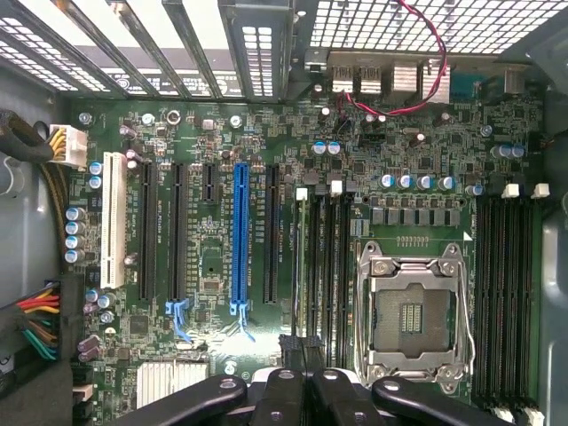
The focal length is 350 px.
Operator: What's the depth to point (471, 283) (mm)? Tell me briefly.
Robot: Somewhere near 238 millimetres.
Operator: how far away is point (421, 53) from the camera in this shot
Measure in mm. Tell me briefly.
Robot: 202 millimetres or so.
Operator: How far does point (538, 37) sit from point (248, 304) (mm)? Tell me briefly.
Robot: It comes to 224 millimetres.
